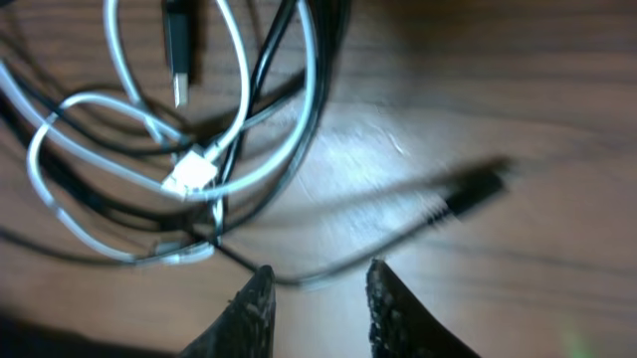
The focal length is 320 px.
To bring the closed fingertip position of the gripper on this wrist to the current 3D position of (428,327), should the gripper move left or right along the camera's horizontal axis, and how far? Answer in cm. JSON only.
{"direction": "right", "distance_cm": 2.1}

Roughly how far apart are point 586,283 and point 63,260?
1.028 ft

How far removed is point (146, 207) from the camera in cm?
17.7

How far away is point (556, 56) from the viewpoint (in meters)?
0.102

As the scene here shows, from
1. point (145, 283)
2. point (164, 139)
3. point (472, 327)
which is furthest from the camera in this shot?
point (145, 283)

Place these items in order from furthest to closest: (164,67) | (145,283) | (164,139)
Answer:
(145,283)
(164,139)
(164,67)

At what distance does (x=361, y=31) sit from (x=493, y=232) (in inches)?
4.05

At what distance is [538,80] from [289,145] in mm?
93

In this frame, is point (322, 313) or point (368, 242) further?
point (322, 313)

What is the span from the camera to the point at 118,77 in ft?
0.447

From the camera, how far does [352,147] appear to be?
133mm

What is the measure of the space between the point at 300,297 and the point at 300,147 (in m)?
0.103

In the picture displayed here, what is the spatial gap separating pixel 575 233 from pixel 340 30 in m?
0.128

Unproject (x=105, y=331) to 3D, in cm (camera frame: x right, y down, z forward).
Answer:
(-18.1, 13.3, 27.6)

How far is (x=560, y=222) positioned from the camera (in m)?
0.134

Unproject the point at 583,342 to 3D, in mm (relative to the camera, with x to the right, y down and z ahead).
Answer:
(142, 87, 169)

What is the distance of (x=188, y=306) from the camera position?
22.6 cm

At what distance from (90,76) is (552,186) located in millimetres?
197

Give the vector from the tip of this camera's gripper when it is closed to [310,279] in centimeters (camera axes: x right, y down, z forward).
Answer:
(-0.3, 2.4, 9.0)

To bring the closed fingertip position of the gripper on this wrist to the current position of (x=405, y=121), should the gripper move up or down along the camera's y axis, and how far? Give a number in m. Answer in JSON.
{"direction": "up", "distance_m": 0.056}

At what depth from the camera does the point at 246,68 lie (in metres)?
0.123

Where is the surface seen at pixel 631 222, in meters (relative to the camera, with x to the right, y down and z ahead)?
(0.126, 0.018, 0.128)

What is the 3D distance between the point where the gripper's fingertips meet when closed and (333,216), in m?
0.063

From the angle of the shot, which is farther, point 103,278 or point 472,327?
point 103,278

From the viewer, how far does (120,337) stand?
10.90 inches

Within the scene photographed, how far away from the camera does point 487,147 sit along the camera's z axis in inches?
4.81
